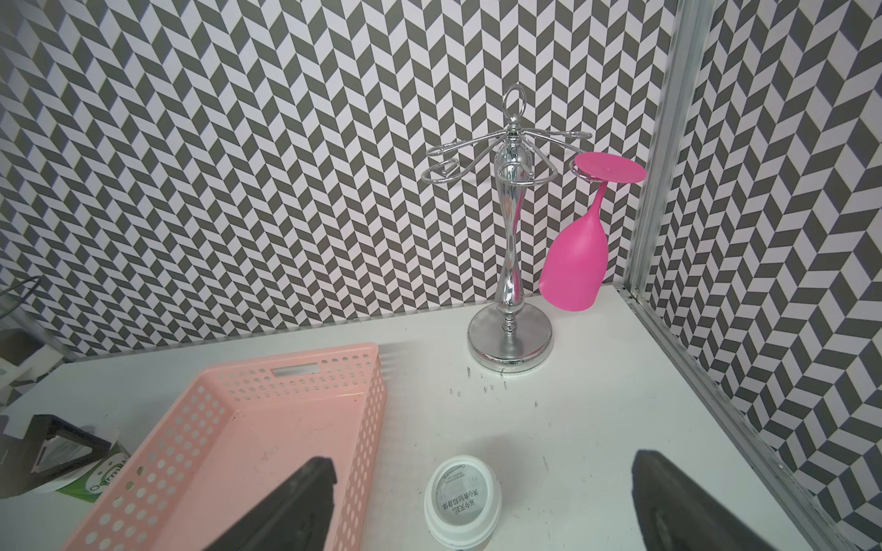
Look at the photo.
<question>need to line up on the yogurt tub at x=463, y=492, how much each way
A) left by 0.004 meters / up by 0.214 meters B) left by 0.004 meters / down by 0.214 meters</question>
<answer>B</answer>
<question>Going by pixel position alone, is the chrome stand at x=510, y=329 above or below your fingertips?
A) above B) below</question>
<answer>A</answer>
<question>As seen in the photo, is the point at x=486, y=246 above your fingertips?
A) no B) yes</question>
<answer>B</answer>
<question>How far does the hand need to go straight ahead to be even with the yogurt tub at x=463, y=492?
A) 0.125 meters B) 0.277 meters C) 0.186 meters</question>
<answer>A</answer>
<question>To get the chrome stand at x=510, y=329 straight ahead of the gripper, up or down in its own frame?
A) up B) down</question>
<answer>B</answer>
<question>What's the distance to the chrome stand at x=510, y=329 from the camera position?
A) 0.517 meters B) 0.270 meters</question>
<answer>A</answer>
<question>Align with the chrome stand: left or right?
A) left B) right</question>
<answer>B</answer>
